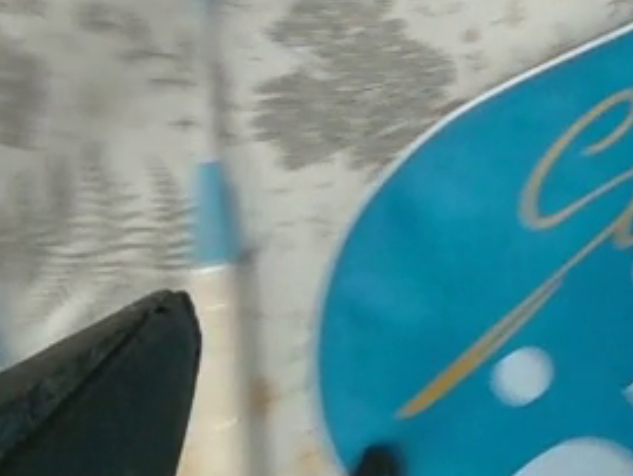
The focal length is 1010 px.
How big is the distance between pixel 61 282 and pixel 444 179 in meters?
0.185

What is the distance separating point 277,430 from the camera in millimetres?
443

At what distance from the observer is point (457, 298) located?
412 millimetres

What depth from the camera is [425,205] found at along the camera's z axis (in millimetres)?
421

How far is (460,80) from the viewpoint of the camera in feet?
1.459

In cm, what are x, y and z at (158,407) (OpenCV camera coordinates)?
(-2.0, 2.2, 13.9)

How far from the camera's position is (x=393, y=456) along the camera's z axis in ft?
1.318

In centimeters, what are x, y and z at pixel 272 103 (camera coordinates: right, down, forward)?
(-1.8, -6.2, 47.0)

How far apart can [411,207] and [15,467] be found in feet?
1.090

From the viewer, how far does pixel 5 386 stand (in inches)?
4.41

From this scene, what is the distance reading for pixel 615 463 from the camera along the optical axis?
0.385m

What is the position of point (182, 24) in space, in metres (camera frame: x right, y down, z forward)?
(-0.062, -0.102, 0.490)

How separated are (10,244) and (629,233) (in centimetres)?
28.5

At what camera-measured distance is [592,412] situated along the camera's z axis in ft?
1.283

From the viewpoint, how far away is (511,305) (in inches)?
16.01

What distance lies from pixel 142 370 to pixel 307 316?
0.316 meters
